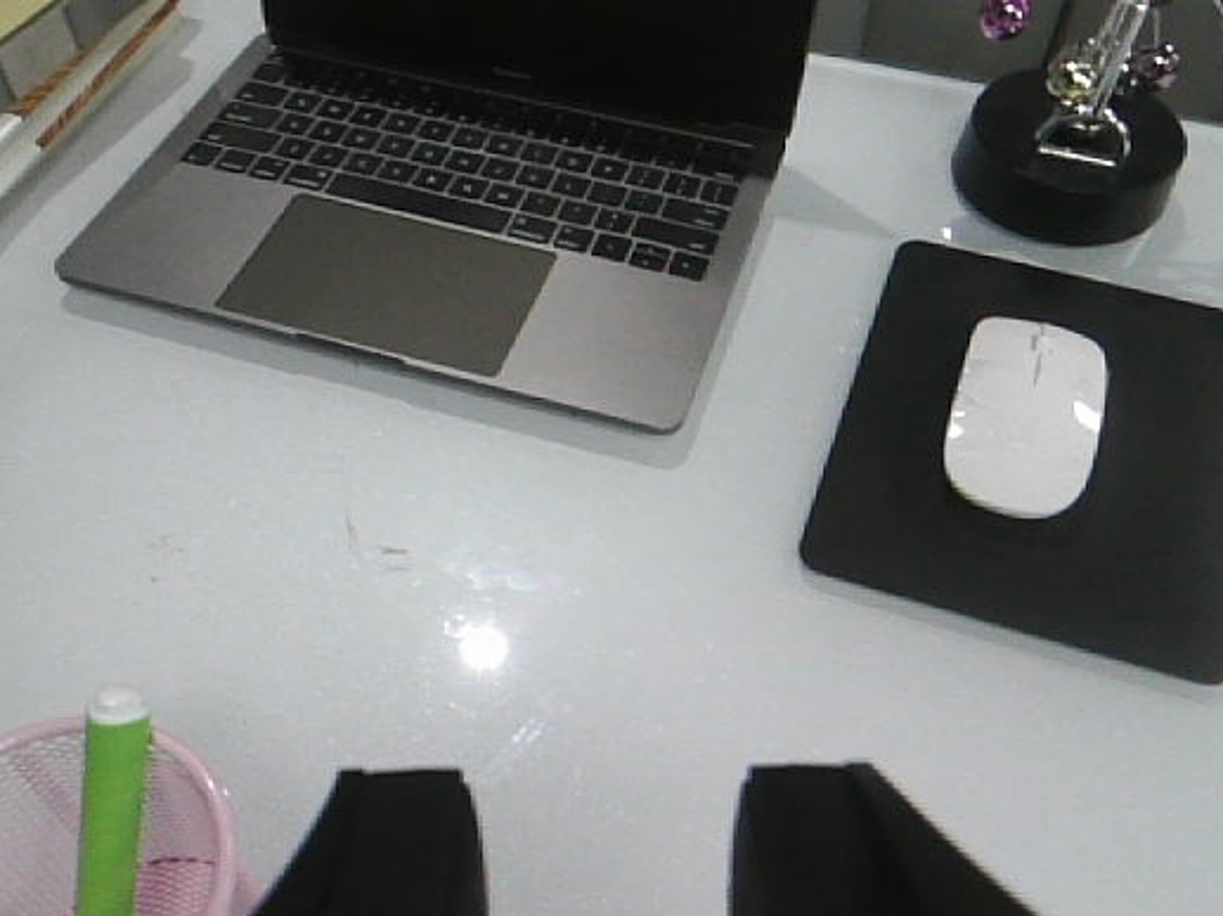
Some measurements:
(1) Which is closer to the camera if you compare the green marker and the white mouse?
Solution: the green marker
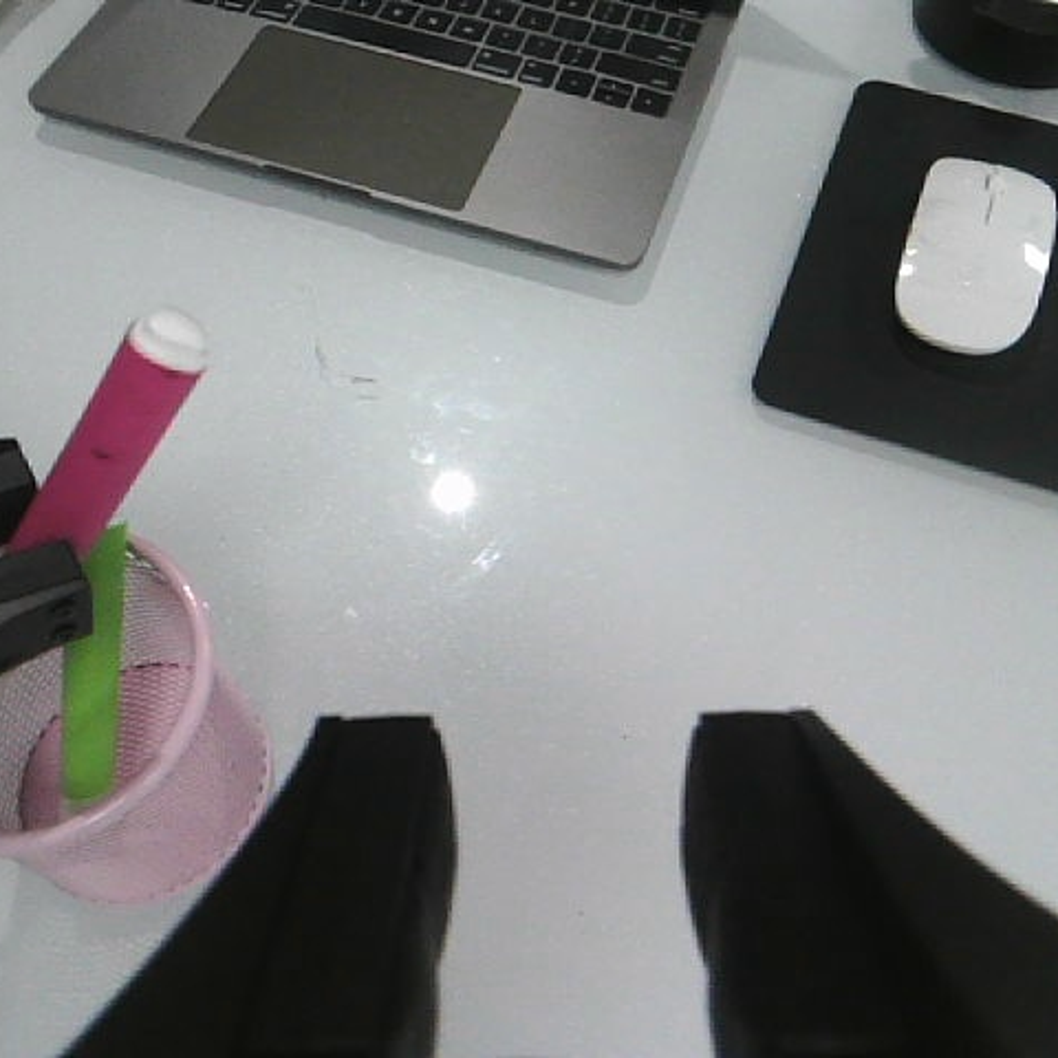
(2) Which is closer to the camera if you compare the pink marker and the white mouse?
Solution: the pink marker
